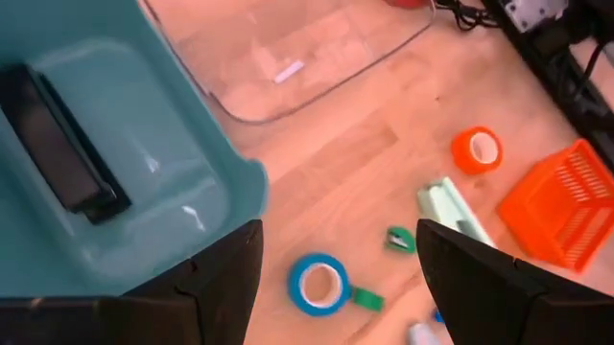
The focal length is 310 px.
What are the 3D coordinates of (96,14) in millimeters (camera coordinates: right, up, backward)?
(-200, 151, -289)

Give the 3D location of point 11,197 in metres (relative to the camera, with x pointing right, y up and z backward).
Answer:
(-0.246, -0.018, -0.254)

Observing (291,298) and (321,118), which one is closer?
(291,298)

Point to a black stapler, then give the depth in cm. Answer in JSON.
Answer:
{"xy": [59, 142], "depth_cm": 24.5}

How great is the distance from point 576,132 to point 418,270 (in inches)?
14.34

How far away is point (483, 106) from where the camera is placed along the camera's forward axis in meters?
0.448

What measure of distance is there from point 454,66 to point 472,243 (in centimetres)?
43.7

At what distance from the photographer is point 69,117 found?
29.2cm

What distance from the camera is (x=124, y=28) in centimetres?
30.3

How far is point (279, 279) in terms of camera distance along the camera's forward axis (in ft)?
1.065

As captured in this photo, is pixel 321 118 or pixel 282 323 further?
pixel 321 118

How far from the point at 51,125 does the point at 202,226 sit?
0.495ft

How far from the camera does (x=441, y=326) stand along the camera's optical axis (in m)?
0.365

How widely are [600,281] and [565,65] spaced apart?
12.91 inches

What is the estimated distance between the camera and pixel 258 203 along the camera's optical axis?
0.732 feet

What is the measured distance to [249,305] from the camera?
0.298 feet

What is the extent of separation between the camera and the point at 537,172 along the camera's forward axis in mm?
424
